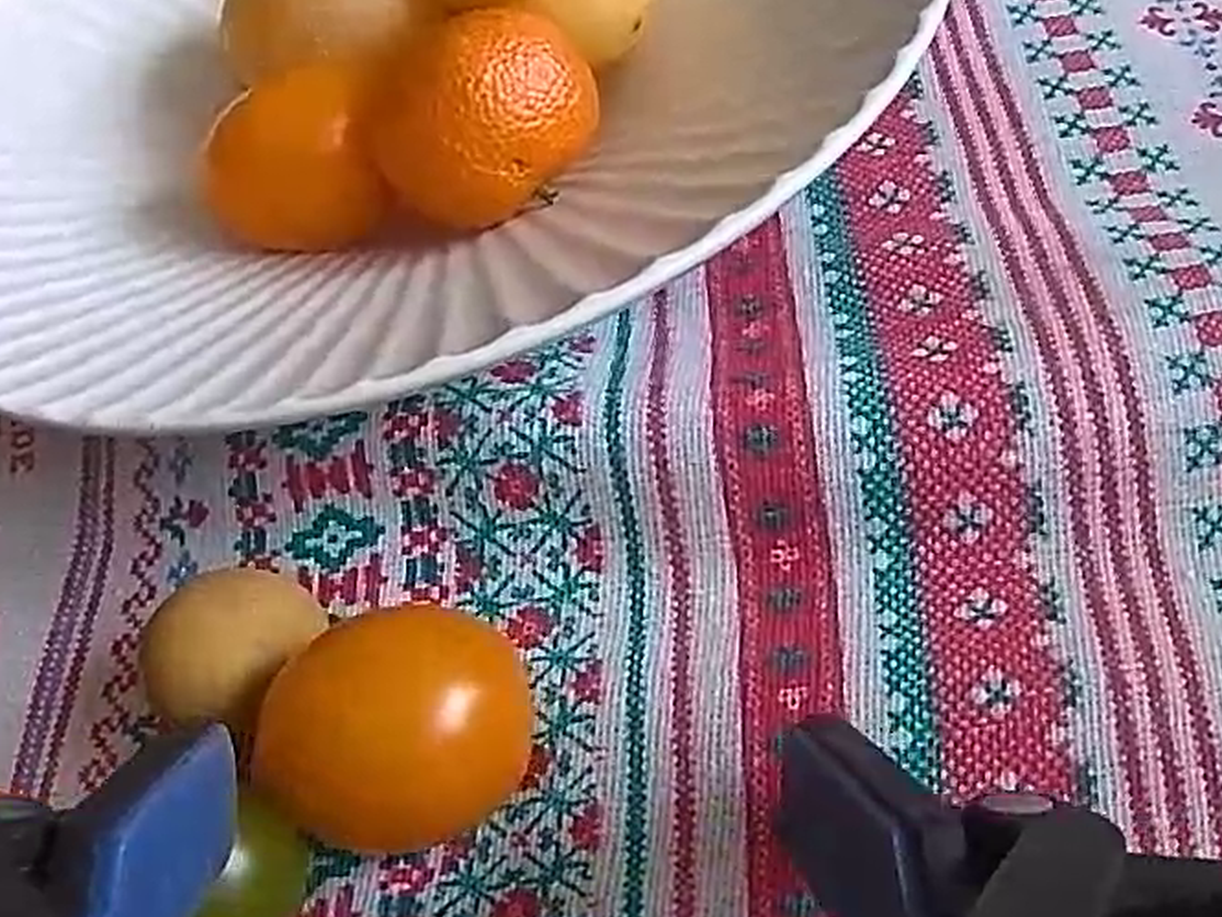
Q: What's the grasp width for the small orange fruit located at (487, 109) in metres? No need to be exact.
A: 0.04
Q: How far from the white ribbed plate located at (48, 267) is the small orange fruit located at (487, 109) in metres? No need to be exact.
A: 0.09
